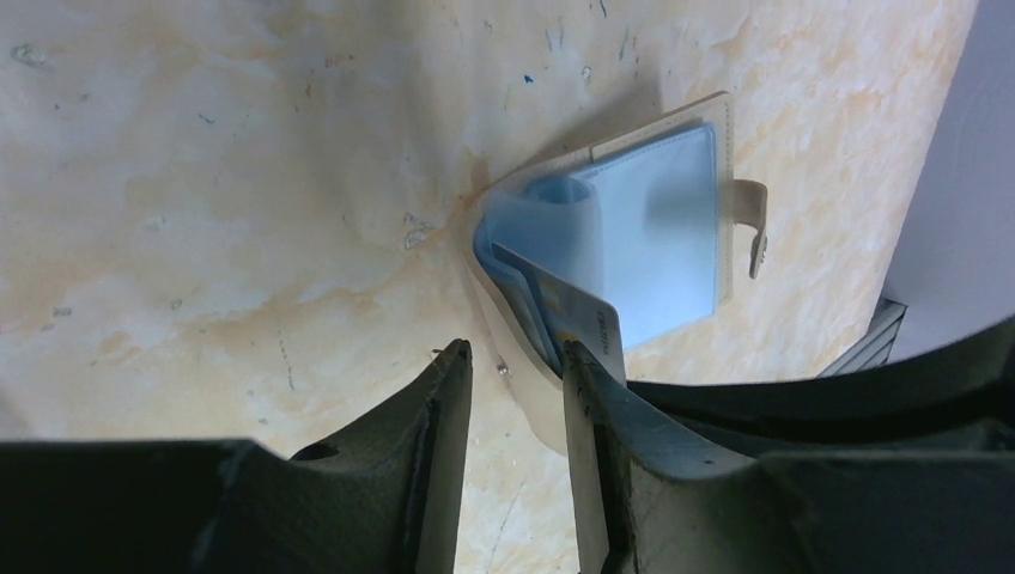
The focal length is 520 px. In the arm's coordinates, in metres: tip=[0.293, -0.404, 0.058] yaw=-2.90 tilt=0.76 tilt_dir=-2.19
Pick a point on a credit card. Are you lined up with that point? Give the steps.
Credit card: at (585, 327)
Spot straight below the gripper: (441, 300)
Error right in the image: about 0.017 m
Error up in the image: about 0.008 m (as if seen from straight overhead; perspective puts the point's pixel below the landing spot)
Image right, in the arm's axes = (cos(yaw), sin(yaw)) = (cos(-2.90), sin(-2.90)) = (-0.971, -0.239)
Image up, in the arm's axes = (-sin(yaw), cos(yaw)) = (0.239, -0.971)
Move = error right * image right + error up * image up = 0.017 * (-0.971, -0.239) + 0.008 * (0.239, -0.971) = (-0.015, -0.012) m
New position = tip + move = (0.293, -0.404) + (-0.015, -0.012) = (0.278, -0.416) m
Distance to move = sqrt((-0.015)^2 + (-0.012)^2) = 0.019 m
Lined up (within 0.02 m)? 0.019 < 0.02, so yes
